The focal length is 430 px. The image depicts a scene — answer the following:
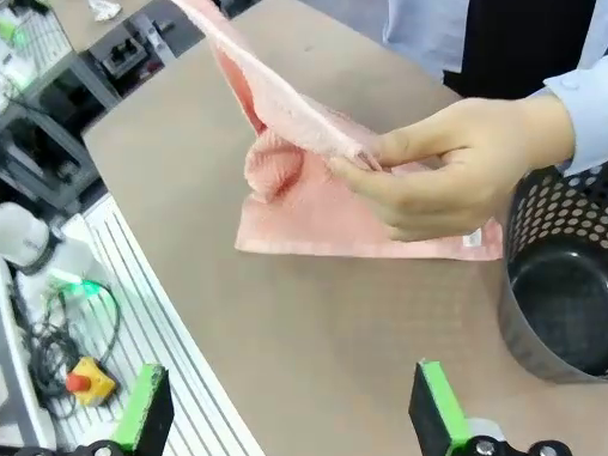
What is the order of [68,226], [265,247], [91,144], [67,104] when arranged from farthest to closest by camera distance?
1. [67,104]
2. [68,226]
3. [91,144]
4. [265,247]

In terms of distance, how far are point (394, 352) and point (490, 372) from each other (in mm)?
131

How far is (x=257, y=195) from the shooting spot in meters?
0.690

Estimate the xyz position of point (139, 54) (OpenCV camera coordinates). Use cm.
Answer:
(-92.8, -100.9, 223.1)

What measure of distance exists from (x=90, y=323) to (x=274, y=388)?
52.2cm

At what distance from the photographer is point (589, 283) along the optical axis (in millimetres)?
509

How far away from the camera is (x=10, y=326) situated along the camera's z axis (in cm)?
85.8

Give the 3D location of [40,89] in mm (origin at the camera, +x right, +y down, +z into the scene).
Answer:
(-1097, -602, 1523)

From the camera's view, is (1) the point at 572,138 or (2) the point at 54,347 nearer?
(1) the point at 572,138

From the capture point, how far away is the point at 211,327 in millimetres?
626

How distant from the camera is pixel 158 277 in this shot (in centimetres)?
68.9

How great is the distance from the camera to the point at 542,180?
1.352ft

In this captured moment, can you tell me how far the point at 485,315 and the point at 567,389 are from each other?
0.155 m

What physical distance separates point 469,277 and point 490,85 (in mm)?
309

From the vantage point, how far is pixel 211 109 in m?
0.833

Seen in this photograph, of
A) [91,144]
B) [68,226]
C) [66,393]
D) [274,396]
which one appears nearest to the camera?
[274,396]

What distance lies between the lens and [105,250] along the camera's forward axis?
0.935 m

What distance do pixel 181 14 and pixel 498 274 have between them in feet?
9.281

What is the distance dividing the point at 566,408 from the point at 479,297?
0.642 ft

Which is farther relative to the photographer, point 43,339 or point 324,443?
point 43,339

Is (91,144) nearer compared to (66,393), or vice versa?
(66,393)

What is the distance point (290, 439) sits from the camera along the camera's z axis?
525 mm

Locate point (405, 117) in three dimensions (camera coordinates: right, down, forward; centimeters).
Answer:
(17.2, -18.7, 70.6)
